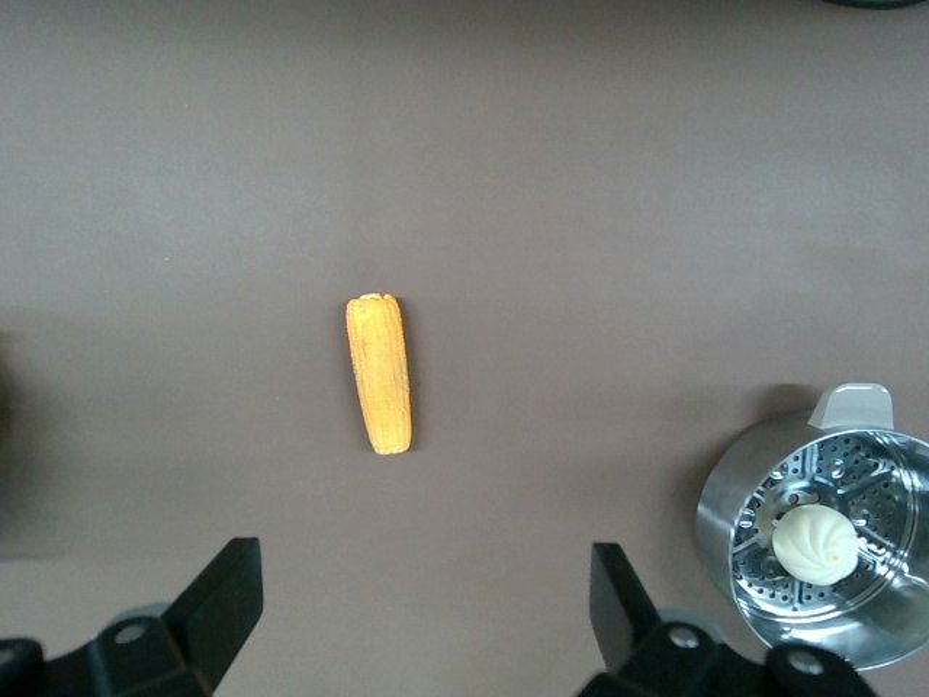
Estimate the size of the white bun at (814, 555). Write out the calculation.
True size ≈ 7.8 cm
Edge pixels: (814, 504), (814, 584)
Apparent size = 584 - 504 = 80 px
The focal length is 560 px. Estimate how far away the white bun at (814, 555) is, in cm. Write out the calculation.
Depth = focal length · true size / apparent size = 560 · 7.8 / 80 = 54.6 cm
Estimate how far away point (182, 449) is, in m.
0.577
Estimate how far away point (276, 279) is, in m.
0.554
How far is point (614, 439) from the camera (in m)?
0.580
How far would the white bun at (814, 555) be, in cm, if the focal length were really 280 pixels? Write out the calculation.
Depth = focal length · true size / apparent size = 280 · 7.8 / 80 = 27.3 cm
